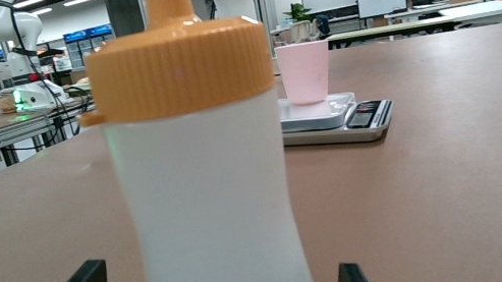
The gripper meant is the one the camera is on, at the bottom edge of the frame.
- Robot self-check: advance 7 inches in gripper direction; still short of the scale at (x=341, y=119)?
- yes
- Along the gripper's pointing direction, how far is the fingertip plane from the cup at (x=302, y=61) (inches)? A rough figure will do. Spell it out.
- fifteen inches
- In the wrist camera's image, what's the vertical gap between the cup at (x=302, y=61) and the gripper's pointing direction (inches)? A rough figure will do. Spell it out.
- up by four inches
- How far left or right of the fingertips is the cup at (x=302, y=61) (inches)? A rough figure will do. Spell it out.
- right by three inches
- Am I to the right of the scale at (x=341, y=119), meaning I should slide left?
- no
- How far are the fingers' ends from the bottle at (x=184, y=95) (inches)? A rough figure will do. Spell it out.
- four inches
